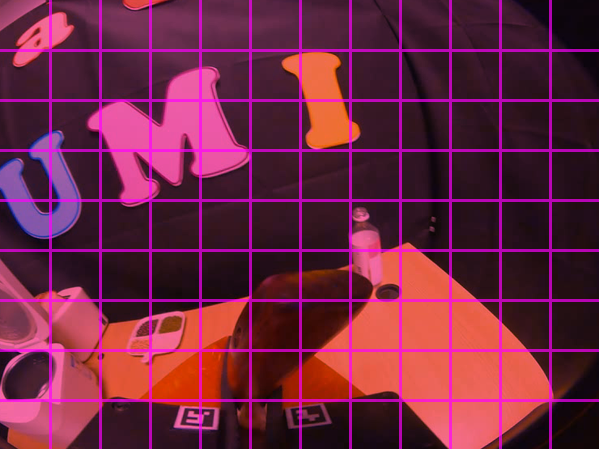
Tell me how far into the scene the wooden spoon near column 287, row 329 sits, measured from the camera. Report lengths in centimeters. 6.2 cm
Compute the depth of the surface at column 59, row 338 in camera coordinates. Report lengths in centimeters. 35.2 cm
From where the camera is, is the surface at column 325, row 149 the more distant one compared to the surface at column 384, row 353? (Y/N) Y
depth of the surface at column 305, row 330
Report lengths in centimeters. 6.2 cm
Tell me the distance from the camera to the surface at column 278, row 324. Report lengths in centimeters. 6.1 cm
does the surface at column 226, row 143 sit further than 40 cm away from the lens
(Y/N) Y
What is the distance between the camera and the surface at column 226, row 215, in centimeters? 64.6 cm
